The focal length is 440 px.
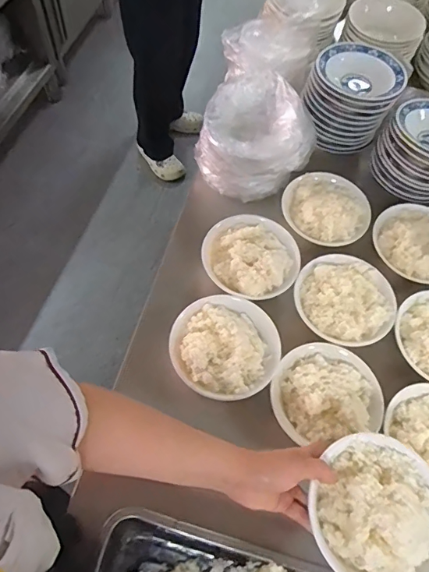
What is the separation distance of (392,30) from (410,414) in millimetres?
895

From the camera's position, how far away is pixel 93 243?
183.1 centimetres

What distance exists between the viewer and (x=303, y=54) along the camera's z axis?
36.56 inches

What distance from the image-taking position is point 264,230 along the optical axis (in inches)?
31.94

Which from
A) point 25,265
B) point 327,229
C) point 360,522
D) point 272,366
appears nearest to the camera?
point 360,522

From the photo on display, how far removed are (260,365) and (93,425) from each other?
307 mm

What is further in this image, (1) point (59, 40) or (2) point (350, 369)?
(1) point (59, 40)

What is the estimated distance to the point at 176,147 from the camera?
2352 mm

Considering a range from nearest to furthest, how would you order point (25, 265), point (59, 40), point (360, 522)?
point (360, 522) < point (25, 265) < point (59, 40)

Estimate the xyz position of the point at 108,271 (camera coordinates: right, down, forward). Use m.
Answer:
(-0.420, -0.057, 1.738)

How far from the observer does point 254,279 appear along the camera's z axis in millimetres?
747

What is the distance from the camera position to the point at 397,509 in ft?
1.641

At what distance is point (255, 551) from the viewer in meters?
0.578

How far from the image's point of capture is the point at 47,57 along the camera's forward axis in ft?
7.092

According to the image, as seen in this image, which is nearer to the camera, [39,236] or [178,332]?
[178,332]

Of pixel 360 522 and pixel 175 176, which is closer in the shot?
pixel 360 522

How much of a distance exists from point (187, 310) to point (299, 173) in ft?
1.306

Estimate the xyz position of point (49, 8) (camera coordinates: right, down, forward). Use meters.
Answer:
(-0.810, -1.362, 2.162)

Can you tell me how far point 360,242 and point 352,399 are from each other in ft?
1.049

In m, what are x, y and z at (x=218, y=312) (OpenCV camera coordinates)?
(0.006, 0.044, 0.716)

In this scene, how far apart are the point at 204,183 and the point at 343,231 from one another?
0.296 metres

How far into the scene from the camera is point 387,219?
84.7 cm

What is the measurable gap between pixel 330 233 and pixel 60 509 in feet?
2.121
